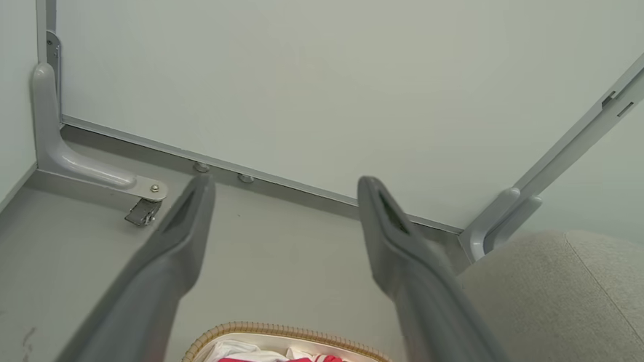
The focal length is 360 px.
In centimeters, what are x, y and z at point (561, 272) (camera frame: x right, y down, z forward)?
(33.1, 12.6, 52.8)

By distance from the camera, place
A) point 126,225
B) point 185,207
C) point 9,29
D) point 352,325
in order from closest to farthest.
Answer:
point 185,207
point 9,29
point 126,225
point 352,325

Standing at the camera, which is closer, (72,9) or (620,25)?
(72,9)

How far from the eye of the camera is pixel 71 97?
579 millimetres

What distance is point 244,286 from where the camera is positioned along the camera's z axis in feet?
2.05

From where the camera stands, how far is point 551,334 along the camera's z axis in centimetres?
49.6

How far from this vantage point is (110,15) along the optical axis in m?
0.50

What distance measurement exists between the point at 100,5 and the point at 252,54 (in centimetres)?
24.8

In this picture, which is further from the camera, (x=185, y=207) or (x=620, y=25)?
(x=620, y=25)

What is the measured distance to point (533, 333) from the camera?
513 mm

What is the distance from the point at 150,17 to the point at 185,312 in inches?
18.57

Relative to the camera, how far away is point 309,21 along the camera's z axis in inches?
21.74

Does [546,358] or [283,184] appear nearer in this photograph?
[546,358]

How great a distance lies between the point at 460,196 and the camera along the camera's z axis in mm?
855

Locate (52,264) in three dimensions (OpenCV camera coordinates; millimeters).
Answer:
(-414, 131, 493)

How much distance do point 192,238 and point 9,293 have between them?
0.57m

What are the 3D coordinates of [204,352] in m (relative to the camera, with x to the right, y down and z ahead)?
(-0.132, 0.195, 0.389)

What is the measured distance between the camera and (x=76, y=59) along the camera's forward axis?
53.5 centimetres

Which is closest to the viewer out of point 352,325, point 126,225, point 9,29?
point 9,29

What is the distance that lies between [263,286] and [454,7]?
0.57 meters

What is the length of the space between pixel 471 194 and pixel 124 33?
782mm

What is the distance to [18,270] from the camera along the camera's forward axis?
18.29 inches

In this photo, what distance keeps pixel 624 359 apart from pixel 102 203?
2.568 ft
